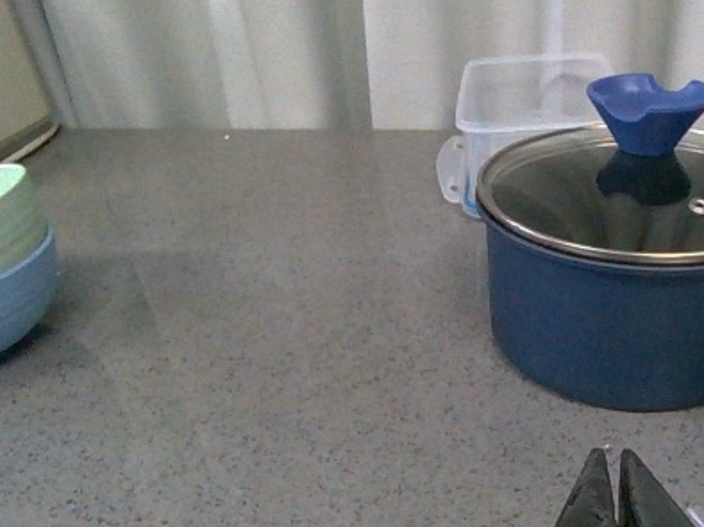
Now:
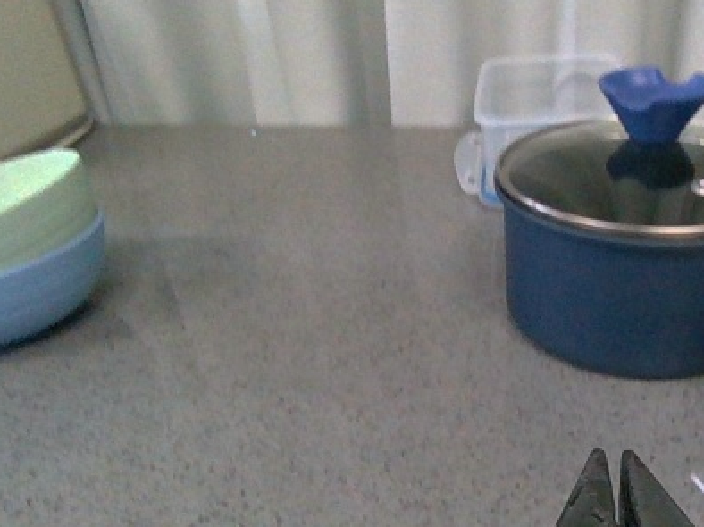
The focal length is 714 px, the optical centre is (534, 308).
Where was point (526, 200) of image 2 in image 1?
[510, 222]
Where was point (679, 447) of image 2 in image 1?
[677, 489]
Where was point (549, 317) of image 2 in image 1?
[535, 344]
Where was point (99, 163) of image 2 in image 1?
[62, 171]
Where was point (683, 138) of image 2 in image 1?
[678, 148]
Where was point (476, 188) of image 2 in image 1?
[459, 197]
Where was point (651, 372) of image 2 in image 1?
[645, 404]
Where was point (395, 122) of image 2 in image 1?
[375, 125]
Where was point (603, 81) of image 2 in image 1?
[592, 88]
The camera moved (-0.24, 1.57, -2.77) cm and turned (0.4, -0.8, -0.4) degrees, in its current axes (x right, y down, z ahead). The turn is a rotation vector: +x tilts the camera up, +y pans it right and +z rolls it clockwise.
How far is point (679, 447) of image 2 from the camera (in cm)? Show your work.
Match in image 1: (677, 489)
Lens distortion: small
With the camera's turn undone = (677, 489) rotated by (-0.4, 0.8, 0.4) degrees = (686, 496)
Parallax in y = 496 - 447 = 49 px
Pixels from centre = 496 - 308 = 188 px
Depth = (focal length * move down - pixels from centre * move ahead) / parallax = (714 * 1.57 - 188 * (-2.77)) / 49 = (1120.98 - (-520.76)) / 49 = 1641.74 / 49 = 33.5 cm
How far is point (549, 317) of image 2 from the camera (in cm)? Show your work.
Match in image 1: (535, 344)
Lens distortion: small
With the camera's turn undone = (535, 344) rotated by (-0.4, 0.8, 0.4) degrees = (545, 349)
Parallax in y = 349 - 317 = 32 px
Pixels from centre = 349 - 308 = 41 px
Depth = (focal length * move down - pixels from centre * move ahead) / parallax = (714 * 1.57 - 41 * (-2.77)) / 32 = (1120.98 - (-113.57)) / 32 = 1234.55 / 32 = 38.6 cm
